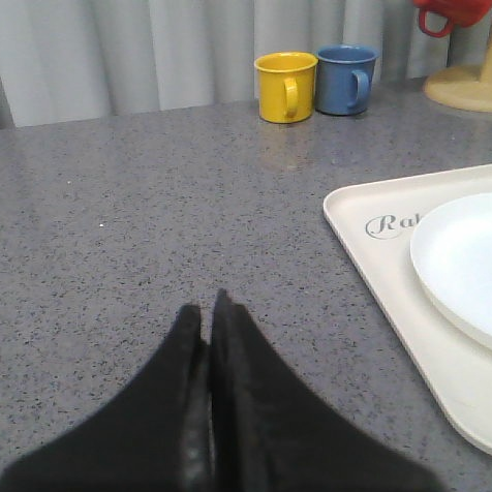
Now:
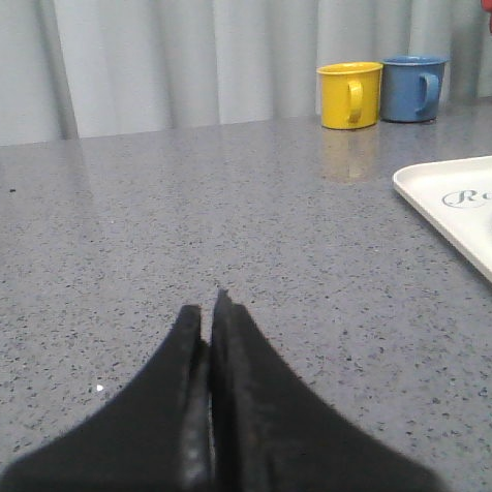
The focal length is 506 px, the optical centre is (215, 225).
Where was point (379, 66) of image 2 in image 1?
[314, 62]
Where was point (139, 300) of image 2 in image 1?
[95, 361]
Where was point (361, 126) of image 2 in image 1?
[297, 120]
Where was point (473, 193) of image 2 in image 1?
[393, 220]
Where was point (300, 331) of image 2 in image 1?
hidden
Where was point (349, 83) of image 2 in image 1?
[285, 81]
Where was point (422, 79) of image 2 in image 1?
[353, 76]
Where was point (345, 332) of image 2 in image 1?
hidden
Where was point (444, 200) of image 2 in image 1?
[367, 227]
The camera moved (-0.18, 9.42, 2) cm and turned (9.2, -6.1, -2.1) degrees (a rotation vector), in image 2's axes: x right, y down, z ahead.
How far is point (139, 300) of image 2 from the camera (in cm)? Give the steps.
Match in image 1: (95, 361)
Lens distortion: small
Corrected for the turn = (95, 361) rotated by (-9.2, 6.1, 2.1) degrees = (139, 445)
Disparity in y = 445 - 300 = 145 px
Pixels from centre = 445 - 225 = 220 px
Depth = (focal length * move down - pixels from centre * move ahead) / disparity = (506 * 9.42 - 220 * 2) / 145 = (4766.52 - 440) / 145 = 4326.52 / 145 = 29.8 cm
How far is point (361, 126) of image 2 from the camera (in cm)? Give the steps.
Match in image 1: (297, 120)
Lens distortion: small
Corrected for the turn = (297, 120) rotated by (-9.2, 6.1, 2.1) degrees = (354, 205)
Disparity in y = 205 - 126 = 79 px
Pixels from centre = 205 - 225 = -20 px
Depth = (focal length * move down - pixels from centre * move ahead) / disparity = (506 * 9.42 - (-20) * 2) / 79 = (4766.52 - (-40)) / 79 = 4806.52 / 79 = 60.8 cm
